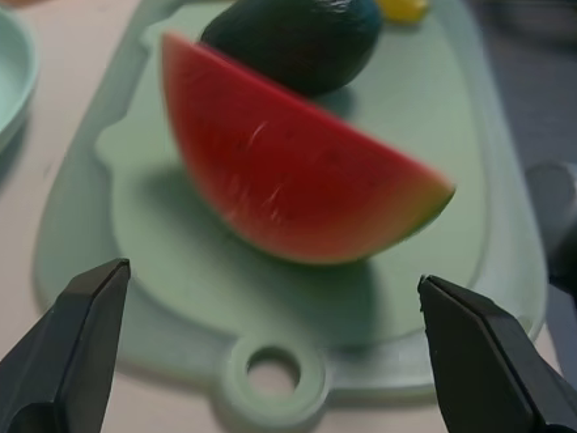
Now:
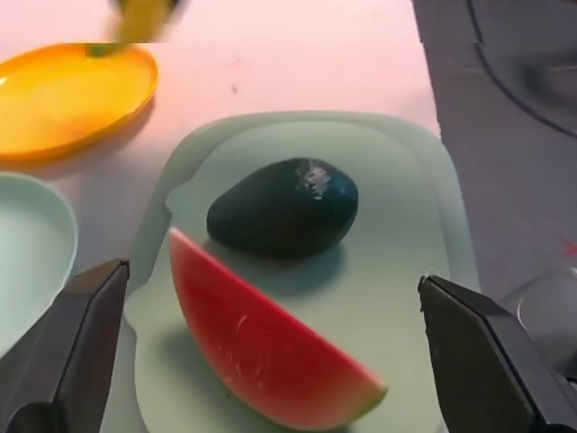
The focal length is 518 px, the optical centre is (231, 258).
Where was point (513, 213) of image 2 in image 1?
hidden
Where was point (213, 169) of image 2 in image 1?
[198, 7]
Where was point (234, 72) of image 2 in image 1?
out of view
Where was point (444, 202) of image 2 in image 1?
[464, 52]
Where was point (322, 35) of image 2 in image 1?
out of view
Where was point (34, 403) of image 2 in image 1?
on the gripper
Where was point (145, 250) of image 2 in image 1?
[119, 86]
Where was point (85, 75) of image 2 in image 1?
out of view
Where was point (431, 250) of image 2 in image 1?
[452, 99]
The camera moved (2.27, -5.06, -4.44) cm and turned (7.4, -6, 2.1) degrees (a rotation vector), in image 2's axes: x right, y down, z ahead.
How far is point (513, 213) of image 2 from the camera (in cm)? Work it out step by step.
Match in image 1: hidden, so can't triangulate
Depth ≈ 150.2 cm
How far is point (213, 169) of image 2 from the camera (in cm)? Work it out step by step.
Match in image 1: (198, 7)
Lens distortion: small
Without the rotation = (198, 7) rotated by (-7.4, 6, -2.1) degrees = (245, 86)
Disparity in y = 86 − 169 = -83 px
Pixels from centre = 86 − 258 = -172 px
Depth = (focal length × move down − pixels from centre × move ahead) / disparity = (518 × (-5.06) − (-172) × (-4.44)) / (-83) = (-2621.08 − 763.68) / (-83) = -3384.76 / (-83) = 40.8 cm
